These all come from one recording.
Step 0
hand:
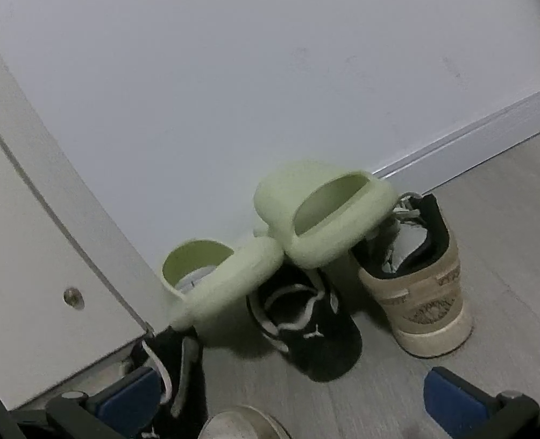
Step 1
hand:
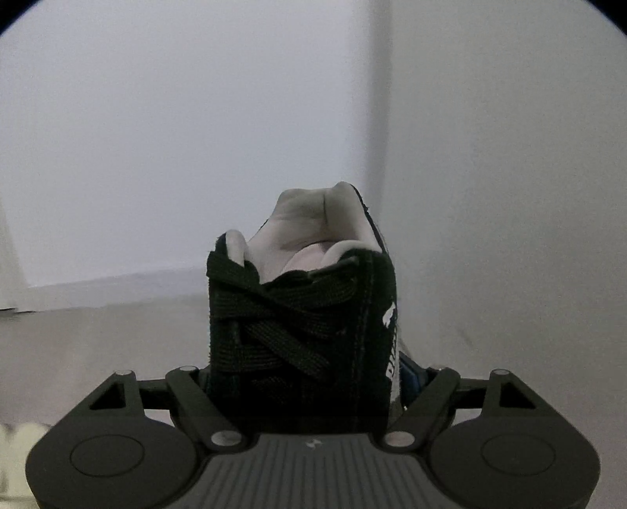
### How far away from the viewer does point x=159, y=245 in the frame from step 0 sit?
Depth: 574 millimetres.

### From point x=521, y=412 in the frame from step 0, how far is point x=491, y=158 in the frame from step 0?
~562 millimetres

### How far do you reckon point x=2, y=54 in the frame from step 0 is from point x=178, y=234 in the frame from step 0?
386 millimetres or so.

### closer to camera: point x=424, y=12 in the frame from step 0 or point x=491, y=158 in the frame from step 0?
Point x=424, y=12 in the frame from step 0 sits closer.

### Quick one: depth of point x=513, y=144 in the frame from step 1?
Close to 190 millimetres.

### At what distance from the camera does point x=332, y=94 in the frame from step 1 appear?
It's about 381 millimetres away.

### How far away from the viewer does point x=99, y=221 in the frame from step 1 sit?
Point x=99, y=221 in the frame from step 1 sits about 401 millimetres away.

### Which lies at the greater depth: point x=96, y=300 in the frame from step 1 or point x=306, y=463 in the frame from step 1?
My answer is point x=96, y=300 in the frame from step 1.

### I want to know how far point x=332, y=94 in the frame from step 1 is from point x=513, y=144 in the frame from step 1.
About 292 millimetres apart.

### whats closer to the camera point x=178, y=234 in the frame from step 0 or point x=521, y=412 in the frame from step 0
point x=521, y=412 in the frame from step 0

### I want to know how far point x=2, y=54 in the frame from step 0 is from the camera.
The camera is 448 millimetres from point x=2, y=54 in the frame from step 0.

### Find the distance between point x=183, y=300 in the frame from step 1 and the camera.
It's about 424 millimetres away.

